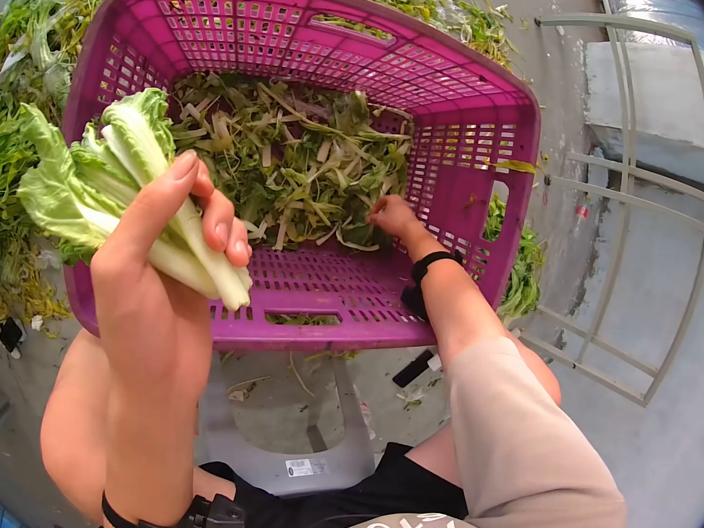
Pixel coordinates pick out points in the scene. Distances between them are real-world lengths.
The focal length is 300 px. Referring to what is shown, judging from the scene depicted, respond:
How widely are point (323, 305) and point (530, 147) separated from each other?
0.411m

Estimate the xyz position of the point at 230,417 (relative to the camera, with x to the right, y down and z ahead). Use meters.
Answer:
(-0.239, 0.308, 0.496)

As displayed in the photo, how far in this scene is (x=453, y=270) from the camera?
390 millimetres

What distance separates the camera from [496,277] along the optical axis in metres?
0.442

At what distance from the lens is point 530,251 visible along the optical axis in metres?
0.896

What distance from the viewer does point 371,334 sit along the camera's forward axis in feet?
1.263

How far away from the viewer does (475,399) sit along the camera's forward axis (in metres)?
0.245

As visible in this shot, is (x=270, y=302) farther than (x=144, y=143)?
Yes

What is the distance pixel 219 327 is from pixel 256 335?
4.8 cm

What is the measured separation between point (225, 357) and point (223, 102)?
636 mm

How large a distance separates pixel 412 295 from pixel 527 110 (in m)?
0.365

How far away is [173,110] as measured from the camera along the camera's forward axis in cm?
45.8

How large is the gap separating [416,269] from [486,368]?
0.214 m

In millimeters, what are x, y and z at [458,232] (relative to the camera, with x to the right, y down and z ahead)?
(203, -61, 536)

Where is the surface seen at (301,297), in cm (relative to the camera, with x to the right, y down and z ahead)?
(-7.7, 5.2, 45.1)

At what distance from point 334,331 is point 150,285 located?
0.283 m

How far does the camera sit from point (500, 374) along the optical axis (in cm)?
23.7

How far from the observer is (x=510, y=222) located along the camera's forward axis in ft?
1.375

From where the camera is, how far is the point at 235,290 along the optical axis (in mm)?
143
